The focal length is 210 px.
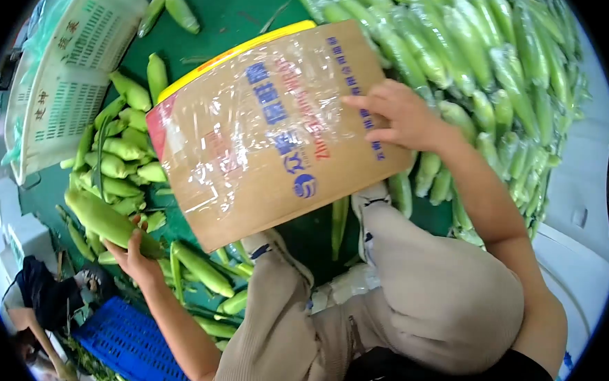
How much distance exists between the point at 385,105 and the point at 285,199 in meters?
0.221

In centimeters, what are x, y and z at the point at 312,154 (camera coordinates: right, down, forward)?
(1.3, -5.9, 34.5)

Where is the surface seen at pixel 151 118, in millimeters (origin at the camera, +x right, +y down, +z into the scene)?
(-282, -135, 302)

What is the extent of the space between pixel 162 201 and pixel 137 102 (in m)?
0.317

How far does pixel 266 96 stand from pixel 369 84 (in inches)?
6.83

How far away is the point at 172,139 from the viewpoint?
312mm

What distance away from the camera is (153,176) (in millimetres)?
492

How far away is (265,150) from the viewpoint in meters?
0.336

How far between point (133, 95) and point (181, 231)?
1.487ft

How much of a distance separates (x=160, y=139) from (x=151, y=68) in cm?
30.7

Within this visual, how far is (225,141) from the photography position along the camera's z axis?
31.9cm

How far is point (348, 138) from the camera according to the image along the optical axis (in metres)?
0.341

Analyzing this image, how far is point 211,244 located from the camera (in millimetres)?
363

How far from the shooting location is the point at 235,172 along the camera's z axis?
337mm

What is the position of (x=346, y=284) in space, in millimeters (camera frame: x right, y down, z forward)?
(121, 269, 563)

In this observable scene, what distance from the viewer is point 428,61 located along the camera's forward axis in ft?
1.108

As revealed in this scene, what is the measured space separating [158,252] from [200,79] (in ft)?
1.062

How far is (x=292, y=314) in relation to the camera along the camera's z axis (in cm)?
30.2
